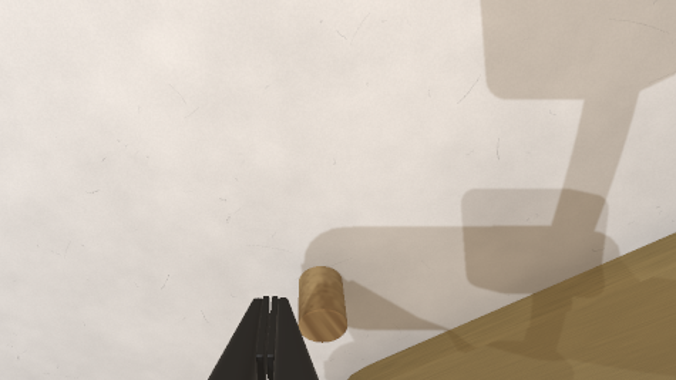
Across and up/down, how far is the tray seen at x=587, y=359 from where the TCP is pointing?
177 millimetres right, 86 millimetres down
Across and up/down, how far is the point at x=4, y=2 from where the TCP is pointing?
92 millimetres left, 102 millimetres up
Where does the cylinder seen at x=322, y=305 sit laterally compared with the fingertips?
20 millimetres right
